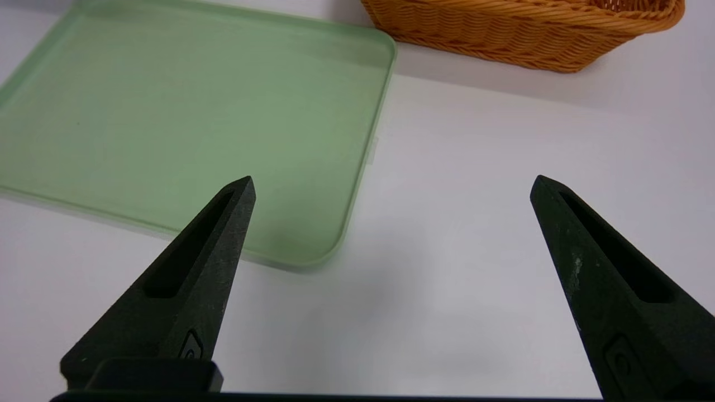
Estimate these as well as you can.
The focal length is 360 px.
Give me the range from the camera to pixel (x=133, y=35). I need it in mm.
410 mm
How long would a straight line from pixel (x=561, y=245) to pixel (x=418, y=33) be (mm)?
338 mm
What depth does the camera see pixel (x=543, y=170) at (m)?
0.328 m
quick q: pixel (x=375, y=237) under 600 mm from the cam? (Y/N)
Y
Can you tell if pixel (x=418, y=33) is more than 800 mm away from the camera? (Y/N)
N
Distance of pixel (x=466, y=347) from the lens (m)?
0.265 m
